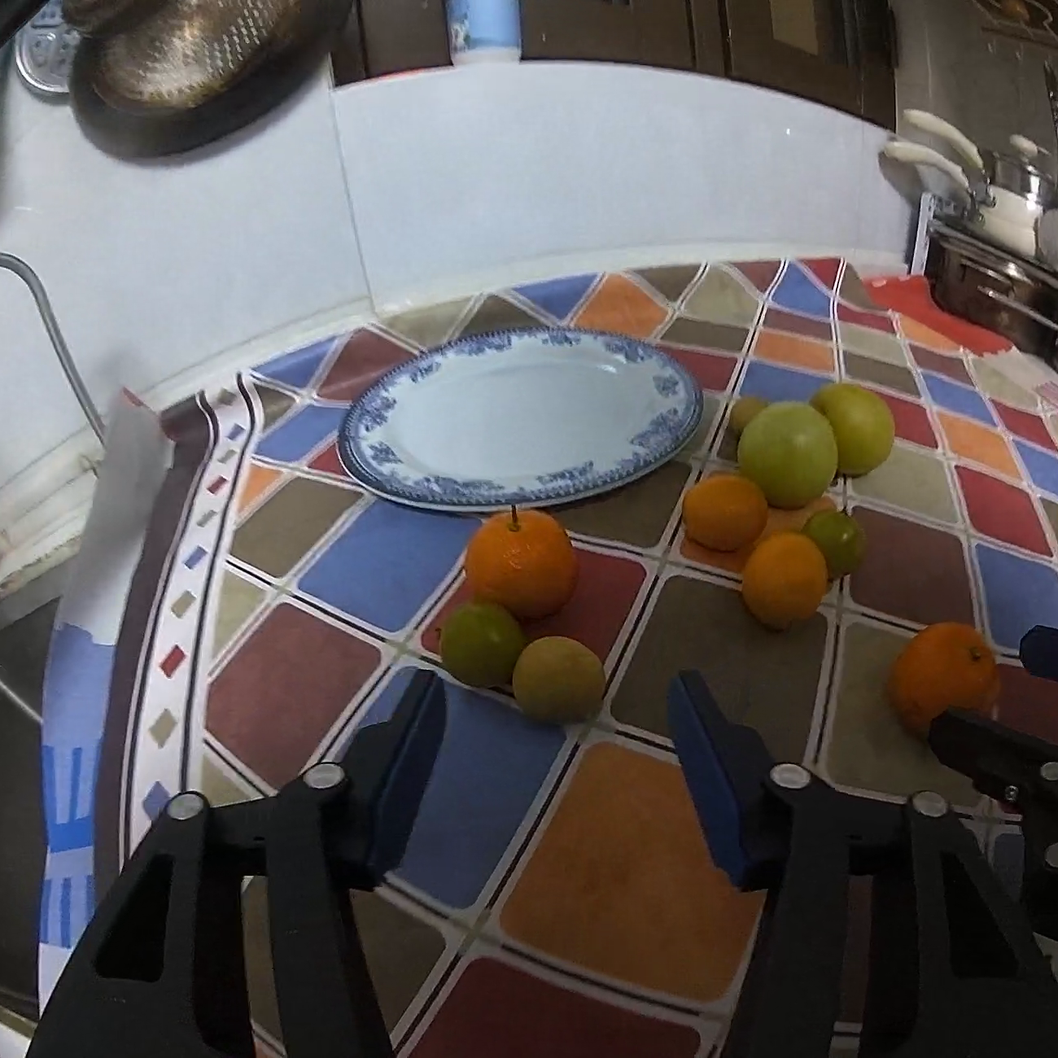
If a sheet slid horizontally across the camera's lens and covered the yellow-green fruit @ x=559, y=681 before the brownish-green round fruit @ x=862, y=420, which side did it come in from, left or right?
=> left
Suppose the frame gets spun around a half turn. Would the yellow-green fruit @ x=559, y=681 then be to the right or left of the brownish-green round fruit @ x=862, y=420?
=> right
